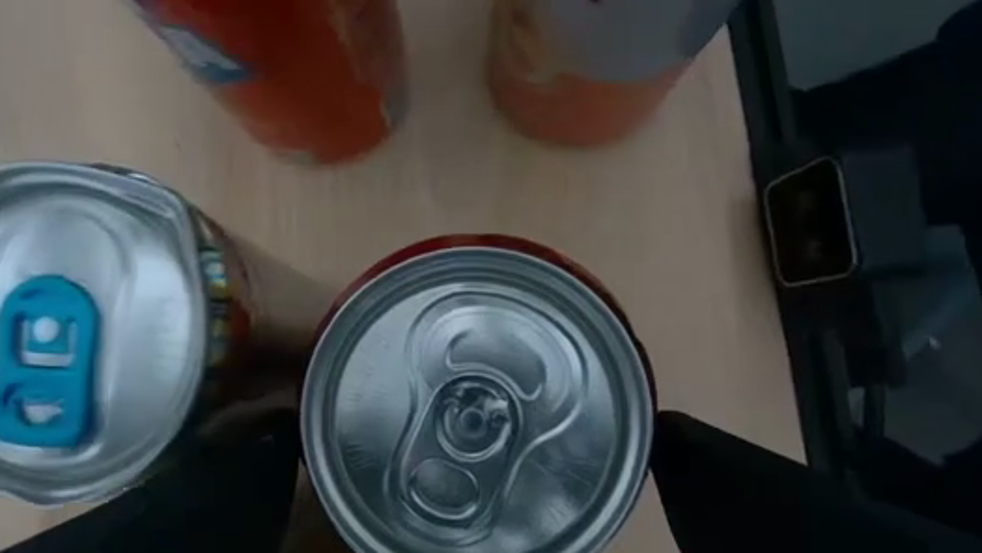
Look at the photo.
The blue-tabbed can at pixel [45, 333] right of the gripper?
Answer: no
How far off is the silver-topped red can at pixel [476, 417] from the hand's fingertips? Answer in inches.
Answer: 0.6
